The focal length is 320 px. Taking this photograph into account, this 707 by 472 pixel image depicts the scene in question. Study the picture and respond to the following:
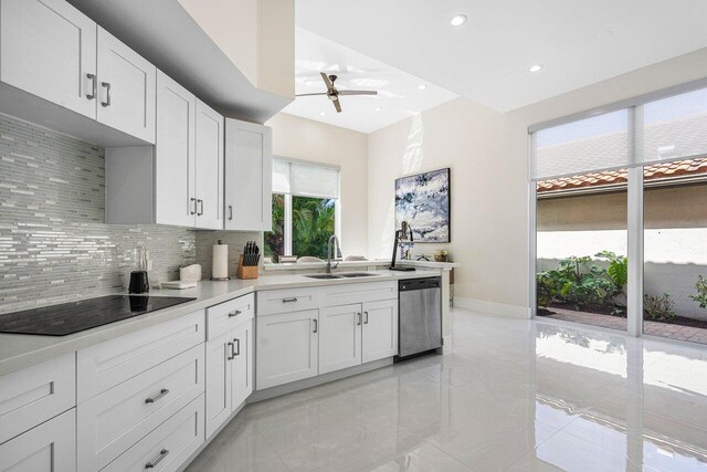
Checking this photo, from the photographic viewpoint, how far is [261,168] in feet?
9.18

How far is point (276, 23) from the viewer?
2516 millimetres

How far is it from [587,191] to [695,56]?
1.75 meters

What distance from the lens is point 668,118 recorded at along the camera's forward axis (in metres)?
3.78

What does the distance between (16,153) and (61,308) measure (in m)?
0.72

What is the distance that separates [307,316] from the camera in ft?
8.09

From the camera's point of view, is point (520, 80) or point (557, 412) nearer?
point (557, 412)

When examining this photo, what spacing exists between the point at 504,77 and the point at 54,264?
4.82 metres

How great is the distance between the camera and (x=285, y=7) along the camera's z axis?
101 inches

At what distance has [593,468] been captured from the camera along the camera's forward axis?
1.68 m

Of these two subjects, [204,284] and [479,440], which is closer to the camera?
[479,440]

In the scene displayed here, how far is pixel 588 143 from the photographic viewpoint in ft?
14.5

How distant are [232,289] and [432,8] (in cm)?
302

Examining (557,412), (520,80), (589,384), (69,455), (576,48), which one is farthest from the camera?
(520,80)

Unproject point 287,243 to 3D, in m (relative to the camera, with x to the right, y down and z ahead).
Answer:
(-1.44, 0.17, 7.02)

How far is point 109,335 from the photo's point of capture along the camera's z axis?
1133mm

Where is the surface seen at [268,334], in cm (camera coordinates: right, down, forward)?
(-61, 71, 230)

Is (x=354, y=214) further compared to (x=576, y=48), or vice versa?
(x=354, y=214)

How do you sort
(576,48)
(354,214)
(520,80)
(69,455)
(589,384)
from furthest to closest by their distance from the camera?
(354,214)
(520,80)
(576,48)
(589,384)
(69,455)

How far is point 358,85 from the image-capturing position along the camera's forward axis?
5.51 meters

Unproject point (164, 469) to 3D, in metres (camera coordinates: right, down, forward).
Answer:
(-0.83, 1.02, 1.41)

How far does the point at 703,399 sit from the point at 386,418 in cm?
241

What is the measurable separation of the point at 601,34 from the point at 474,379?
3.69 meters
